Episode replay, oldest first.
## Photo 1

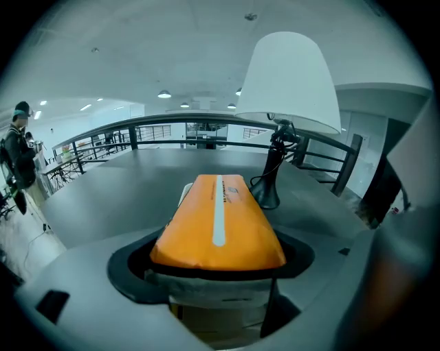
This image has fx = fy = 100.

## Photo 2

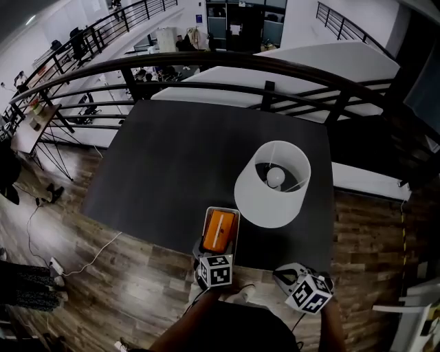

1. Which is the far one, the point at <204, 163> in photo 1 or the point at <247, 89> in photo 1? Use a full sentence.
Of the point at <204, 163> in photo 1 and the point at <247, 89> in photo 1, the one farther from the camera is the point at <204, 163> in photo 1.
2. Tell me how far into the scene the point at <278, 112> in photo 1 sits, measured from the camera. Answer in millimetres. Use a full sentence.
The point at <278, 112> in photo 1 is at a depth of 102 millimetres.
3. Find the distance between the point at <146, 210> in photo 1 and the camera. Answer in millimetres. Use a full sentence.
The image puts the point at <146, 210> in photo 1 at a depth of 209 millimetres.
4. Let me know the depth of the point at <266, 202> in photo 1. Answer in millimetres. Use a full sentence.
From where the picture was taken, the point at <266, 202> in photo 1 is about 235 millimetres away.
